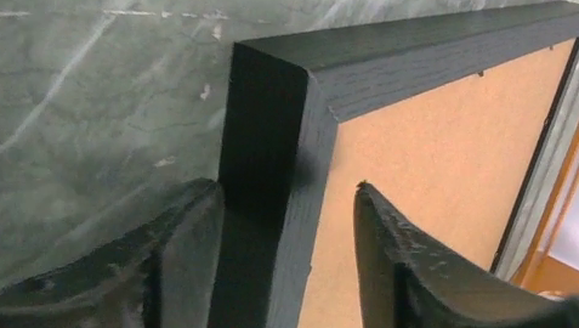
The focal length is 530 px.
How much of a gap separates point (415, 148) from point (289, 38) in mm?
102

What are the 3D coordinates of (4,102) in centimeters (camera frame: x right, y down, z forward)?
(-5.2, -1.1, 9.6)

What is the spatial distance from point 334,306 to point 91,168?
5.34 inches

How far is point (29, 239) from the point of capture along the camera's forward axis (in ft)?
0.372

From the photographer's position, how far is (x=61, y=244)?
120mm

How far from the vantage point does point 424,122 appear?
224 mm

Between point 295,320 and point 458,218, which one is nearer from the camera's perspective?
point 295,320

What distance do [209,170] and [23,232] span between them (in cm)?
5.1

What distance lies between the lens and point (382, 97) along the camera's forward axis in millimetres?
160

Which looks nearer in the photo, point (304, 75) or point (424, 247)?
point (424, 247)

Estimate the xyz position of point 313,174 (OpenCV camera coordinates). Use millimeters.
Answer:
(7, 3, 143)

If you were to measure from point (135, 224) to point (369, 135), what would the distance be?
0.288ft

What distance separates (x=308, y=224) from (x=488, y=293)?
0.265 ft

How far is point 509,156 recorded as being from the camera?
14.81 inches

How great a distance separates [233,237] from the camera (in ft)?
0.495

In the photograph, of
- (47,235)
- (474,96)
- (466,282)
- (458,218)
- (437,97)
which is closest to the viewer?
(466,282)

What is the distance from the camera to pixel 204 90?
0.134m

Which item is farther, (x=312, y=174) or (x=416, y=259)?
(x=312, y=174)

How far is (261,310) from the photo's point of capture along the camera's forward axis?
151 millimetres

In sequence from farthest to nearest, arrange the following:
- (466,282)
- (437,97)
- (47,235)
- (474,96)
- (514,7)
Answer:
(514,7), (474,96), (437,97), (47,235), (466,282)

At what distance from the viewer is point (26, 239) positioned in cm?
11.3

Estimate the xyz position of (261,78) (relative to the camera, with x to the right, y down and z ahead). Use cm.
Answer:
(-0.7, -2.2, 13.3)
